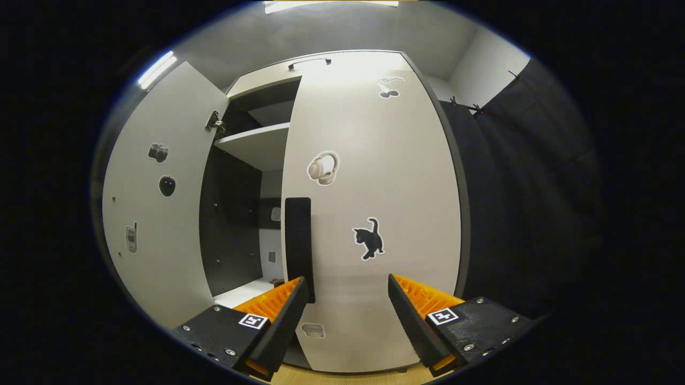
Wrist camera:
Query: Camera distance of the cat? Use a full sentence.
Result: The distance from the camera to the cat is 0.211 m.
